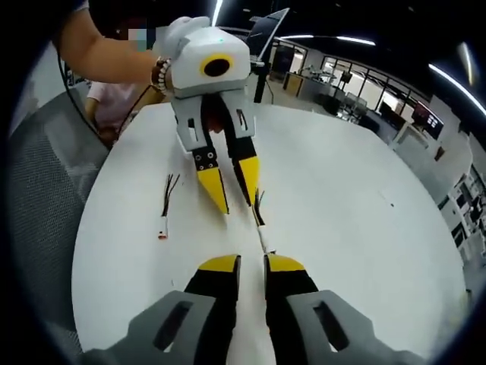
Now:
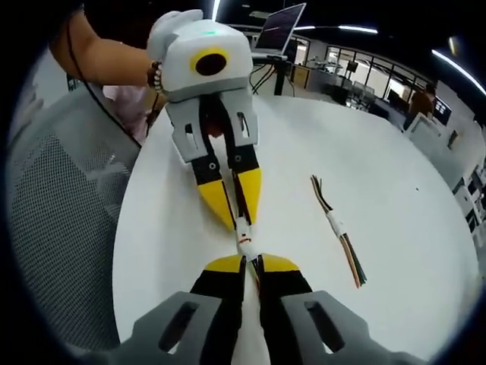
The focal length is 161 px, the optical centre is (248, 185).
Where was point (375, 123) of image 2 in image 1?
[356, 134]
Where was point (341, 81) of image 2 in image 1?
[334, 91]
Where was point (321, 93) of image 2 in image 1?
[313, 102]
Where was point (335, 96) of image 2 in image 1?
[327, 106]
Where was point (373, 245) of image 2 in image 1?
[313, 266]
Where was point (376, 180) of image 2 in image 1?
[336, 193]
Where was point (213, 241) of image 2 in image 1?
[142, 238]
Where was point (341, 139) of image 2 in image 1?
[306, 148]
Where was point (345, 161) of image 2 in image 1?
[302, 172]
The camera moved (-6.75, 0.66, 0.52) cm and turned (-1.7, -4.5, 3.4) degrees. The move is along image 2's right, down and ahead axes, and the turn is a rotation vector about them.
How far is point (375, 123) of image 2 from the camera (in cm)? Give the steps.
Same point in image 1: (356, 134)
Lens distortion: too large to triangulate
Estimated depth ≈ 52.2 cm
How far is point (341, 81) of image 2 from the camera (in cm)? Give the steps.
Same point in image 1: (334, 91)
Lens distortion: too large to triangulate
Estimated depth ≈ 358.3 cm
